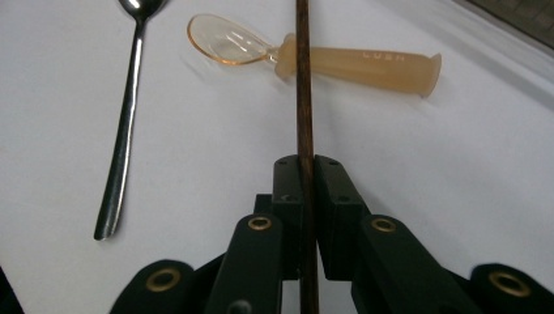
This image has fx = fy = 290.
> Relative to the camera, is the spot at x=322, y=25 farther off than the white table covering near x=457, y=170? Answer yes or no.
yes
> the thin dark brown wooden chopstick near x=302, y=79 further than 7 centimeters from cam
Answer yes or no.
yes
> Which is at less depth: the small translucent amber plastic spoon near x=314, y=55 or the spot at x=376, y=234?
spot at x=376, y=234
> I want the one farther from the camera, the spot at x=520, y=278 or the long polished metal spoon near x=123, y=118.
long polished metal spoon near x=123, y=118
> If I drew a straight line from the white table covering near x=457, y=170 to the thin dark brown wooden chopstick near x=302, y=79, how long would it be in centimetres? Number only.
8
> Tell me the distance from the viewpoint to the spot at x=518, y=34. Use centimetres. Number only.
15
